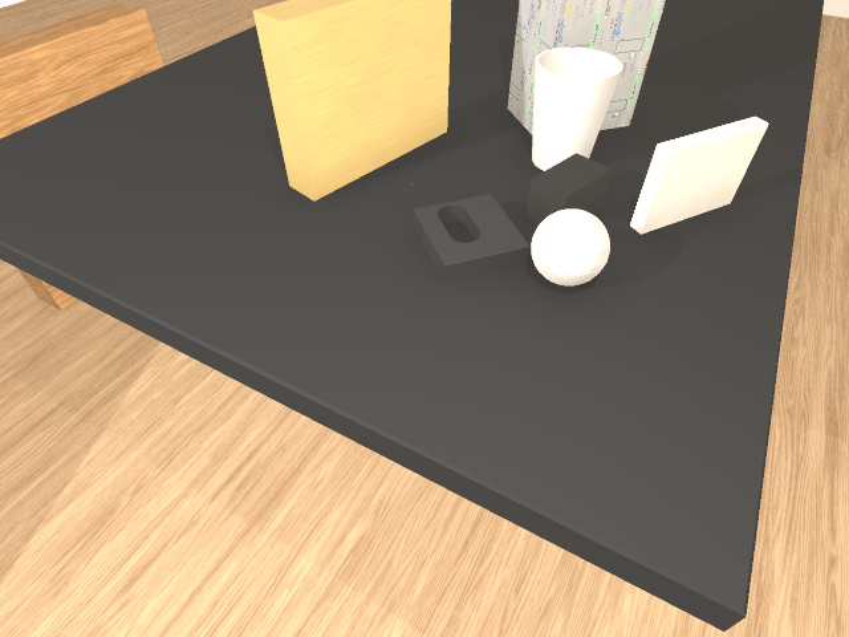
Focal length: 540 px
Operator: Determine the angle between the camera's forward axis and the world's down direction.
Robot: approximately 44 deg
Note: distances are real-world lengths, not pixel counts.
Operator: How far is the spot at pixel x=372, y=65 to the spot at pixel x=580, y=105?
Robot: approximately 18.3 centimeters
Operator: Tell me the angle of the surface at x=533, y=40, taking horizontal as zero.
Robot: approximately 90 deg
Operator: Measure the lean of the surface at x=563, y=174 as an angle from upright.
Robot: approximately 90 deg
